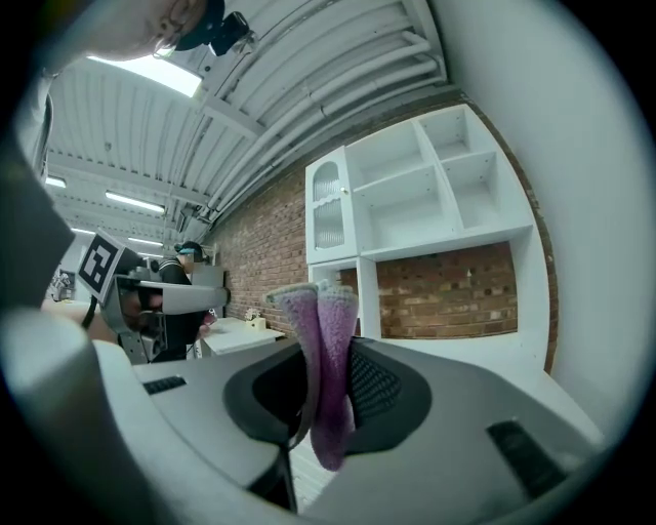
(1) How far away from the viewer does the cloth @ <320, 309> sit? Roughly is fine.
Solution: Close to 4 inches.
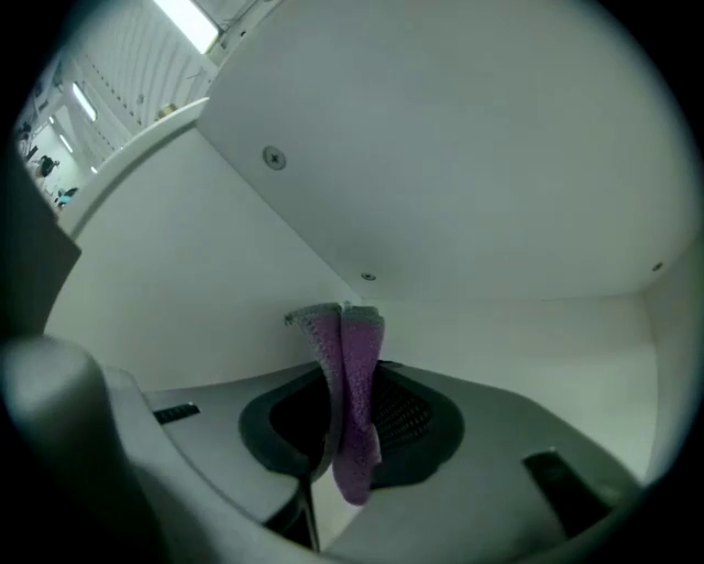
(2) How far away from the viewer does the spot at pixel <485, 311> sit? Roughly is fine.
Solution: Close to 6 inches.
